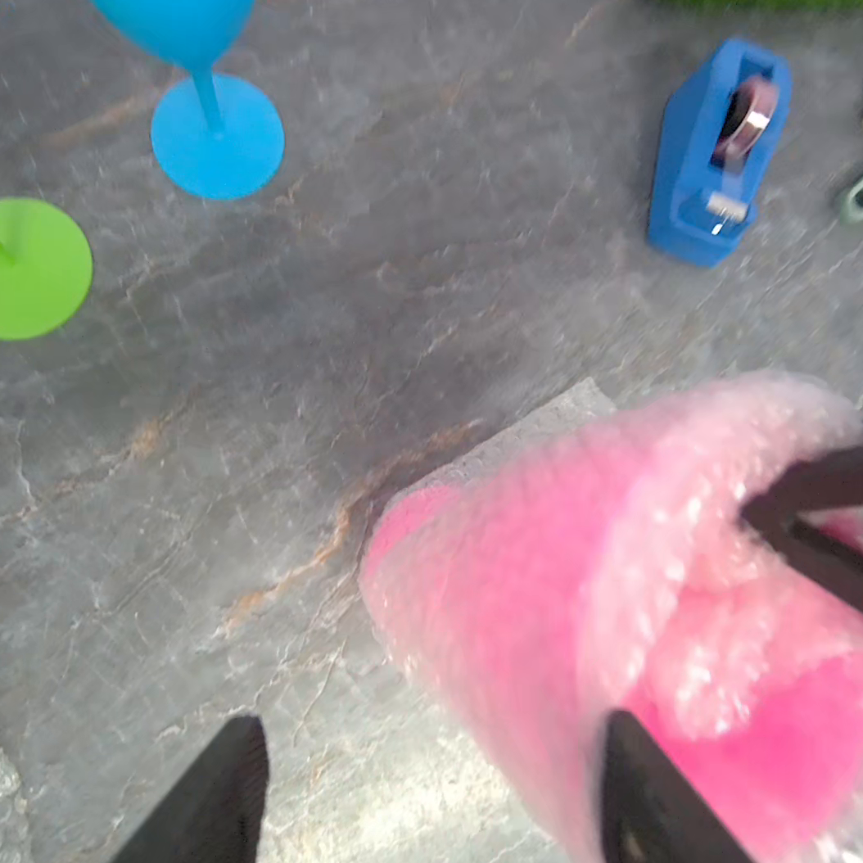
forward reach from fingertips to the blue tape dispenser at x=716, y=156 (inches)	12.3
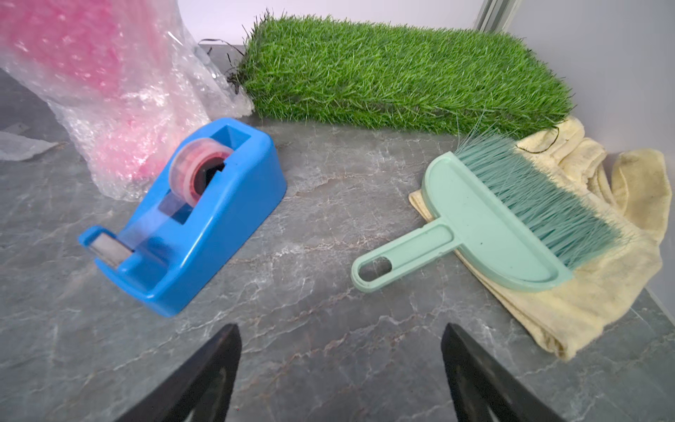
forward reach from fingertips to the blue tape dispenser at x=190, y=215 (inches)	2.2
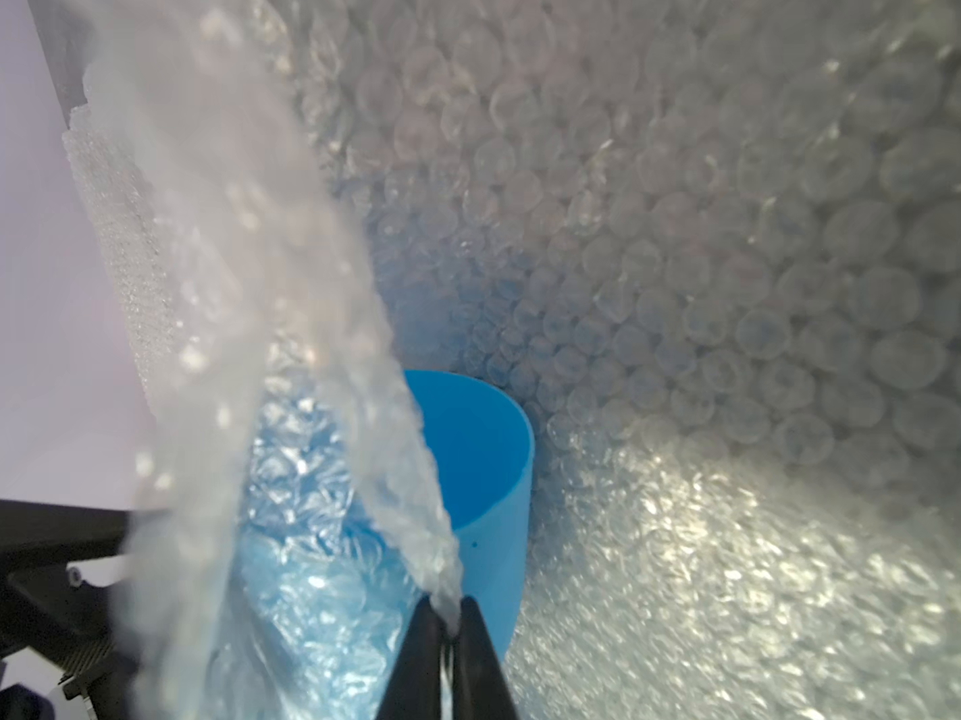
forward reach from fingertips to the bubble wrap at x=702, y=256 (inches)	1.4
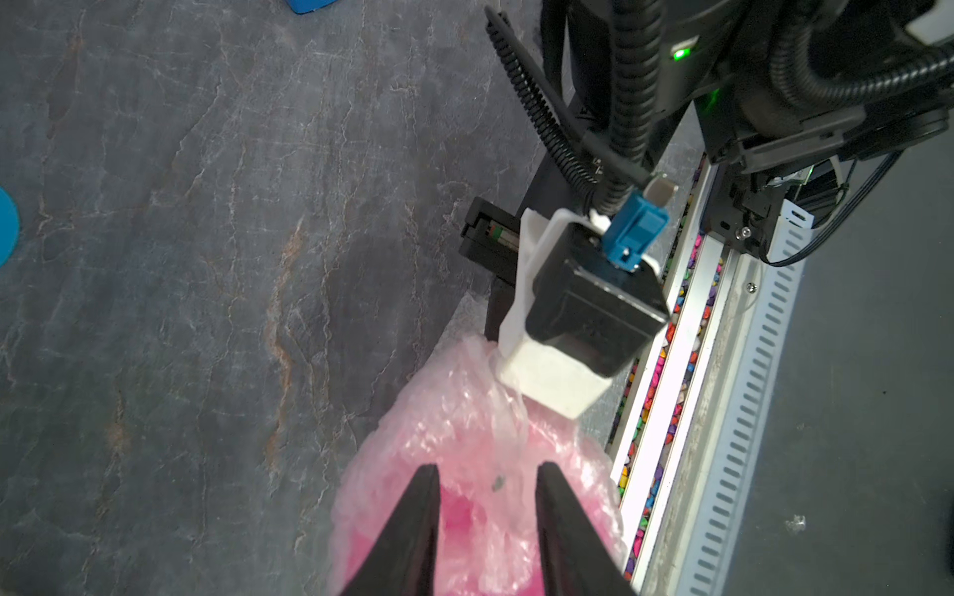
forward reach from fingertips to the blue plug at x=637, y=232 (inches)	1.0
